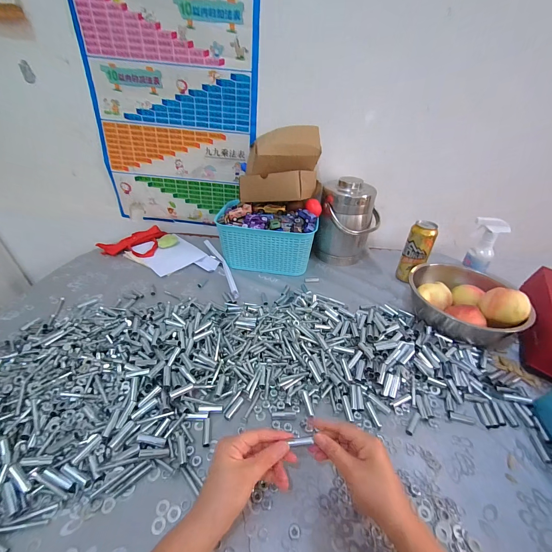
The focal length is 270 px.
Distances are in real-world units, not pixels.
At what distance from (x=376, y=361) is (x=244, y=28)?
2.682 ft

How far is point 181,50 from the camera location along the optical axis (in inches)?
27.47

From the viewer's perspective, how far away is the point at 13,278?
107.4cm

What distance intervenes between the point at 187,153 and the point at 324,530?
2.978ft

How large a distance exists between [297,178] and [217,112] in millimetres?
318

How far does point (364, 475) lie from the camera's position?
0.982 ft

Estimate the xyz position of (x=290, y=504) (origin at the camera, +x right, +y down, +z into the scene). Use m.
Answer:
(0.018, 0.293, 0.353)

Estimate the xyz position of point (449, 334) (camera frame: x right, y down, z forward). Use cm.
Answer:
(36.5, 12.3, 57.9)

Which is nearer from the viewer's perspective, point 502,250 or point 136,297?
point 136,297

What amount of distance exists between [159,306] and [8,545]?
385 mm

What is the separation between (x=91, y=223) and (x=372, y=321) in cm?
108.9

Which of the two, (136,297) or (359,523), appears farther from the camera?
(136,297)

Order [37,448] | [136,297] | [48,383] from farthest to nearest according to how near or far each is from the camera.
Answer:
[136,297]
[48,383]
[37,448]

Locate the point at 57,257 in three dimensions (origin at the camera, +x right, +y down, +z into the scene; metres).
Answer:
(-0.861, -0.073, 1.085)

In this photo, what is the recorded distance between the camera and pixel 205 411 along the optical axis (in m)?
0.442

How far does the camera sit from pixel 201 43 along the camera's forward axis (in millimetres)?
686

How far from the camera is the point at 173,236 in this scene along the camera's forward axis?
893 mm

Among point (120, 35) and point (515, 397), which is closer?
point (515, 397)

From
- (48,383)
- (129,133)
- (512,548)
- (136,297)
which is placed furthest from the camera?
(129,133)

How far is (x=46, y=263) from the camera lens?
3.568 ft

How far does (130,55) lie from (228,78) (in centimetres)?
25.8

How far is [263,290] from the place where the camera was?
2.362 ft

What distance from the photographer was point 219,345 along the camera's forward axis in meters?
0.524
